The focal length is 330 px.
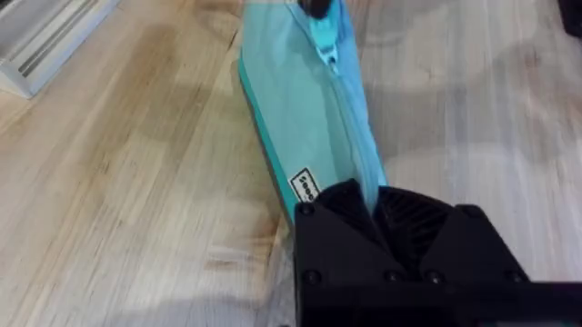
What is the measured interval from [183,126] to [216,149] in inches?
1.51

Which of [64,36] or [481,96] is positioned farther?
[481,96]

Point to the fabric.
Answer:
(305, 109)

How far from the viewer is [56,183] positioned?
0.266 metres

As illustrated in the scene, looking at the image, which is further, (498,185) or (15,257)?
(498,185)

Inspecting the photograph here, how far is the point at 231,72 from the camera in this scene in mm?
330

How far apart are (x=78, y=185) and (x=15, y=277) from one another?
0.075m

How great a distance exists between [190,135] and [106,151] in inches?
2.75

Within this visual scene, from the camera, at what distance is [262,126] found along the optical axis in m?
0.268

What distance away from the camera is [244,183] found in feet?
0.920

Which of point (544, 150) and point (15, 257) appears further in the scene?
point (544, 150)

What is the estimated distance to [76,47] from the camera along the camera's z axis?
324 millimetres

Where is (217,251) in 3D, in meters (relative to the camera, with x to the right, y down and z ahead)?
(-0.054, 0.064, 0.254)

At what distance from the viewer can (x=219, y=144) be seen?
0.294m

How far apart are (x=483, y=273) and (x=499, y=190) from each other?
0.777ft

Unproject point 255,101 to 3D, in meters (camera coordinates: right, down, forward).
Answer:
(-0.027, -0.055, 0.274)

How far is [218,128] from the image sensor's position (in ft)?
0.987

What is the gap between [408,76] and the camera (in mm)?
351
